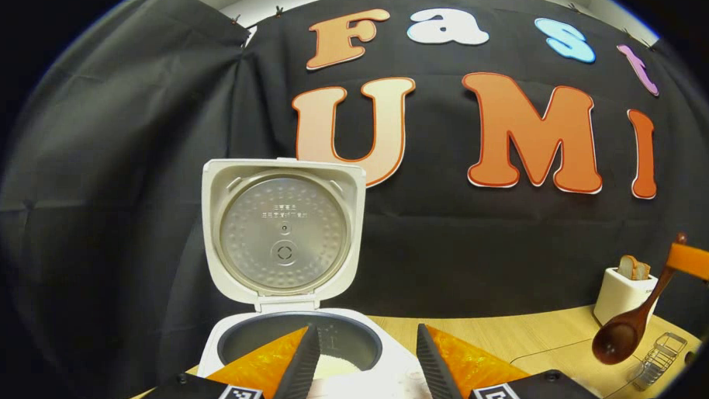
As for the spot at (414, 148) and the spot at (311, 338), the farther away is the spot at (414, 148).
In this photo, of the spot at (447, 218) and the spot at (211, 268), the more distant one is the spot at (447, 218).
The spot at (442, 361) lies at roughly 3.5 in from the camera.
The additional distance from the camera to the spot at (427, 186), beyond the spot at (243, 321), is 9.8 in.
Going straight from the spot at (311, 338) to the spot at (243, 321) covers 9.7 in.
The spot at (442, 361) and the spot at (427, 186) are 19.2 in apart.
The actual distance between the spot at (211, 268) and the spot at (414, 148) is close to 19.3 in.
